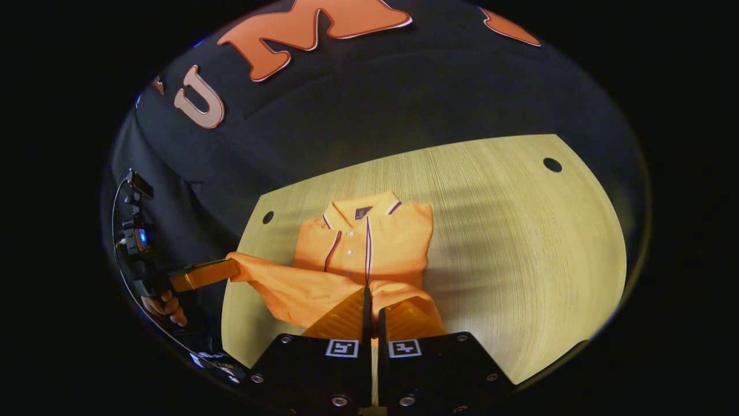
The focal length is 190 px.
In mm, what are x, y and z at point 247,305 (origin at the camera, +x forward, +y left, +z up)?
(338, 314, -270)

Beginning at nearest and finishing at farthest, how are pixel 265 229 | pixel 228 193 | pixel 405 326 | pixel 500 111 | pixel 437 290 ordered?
pixel 405 326 → pixel 437 290 → pixel 500 111 → pixel 265 229 → pixel 228 193

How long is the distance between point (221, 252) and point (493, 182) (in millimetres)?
1073

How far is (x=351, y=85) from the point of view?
11.16 inches

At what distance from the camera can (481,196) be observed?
301 millimetres

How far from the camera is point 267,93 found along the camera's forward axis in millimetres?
283

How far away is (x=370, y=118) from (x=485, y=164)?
28.1 cm

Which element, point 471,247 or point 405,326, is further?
point 471,247

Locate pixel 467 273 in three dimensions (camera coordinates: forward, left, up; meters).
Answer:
(0.229, -0.140, -0.099)

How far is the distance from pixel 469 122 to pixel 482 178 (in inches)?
6.16

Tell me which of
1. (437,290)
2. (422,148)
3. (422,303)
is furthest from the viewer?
(422,148)

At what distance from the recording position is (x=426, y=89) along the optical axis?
10.87 inches

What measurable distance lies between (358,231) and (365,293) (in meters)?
0.23

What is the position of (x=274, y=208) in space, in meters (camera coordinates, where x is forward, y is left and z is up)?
(0.550, 0.315, 0.014)

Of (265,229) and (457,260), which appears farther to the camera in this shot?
(265,229)

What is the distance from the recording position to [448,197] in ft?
1.09

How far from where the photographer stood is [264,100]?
0.30 meters

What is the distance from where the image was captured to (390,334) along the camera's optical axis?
7.8 cm

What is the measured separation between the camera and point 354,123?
14.98 inches

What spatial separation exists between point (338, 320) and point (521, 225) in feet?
1.00

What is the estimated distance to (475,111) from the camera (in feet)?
0.99

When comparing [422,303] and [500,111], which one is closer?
[422,303]

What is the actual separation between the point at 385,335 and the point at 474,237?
24.2cm
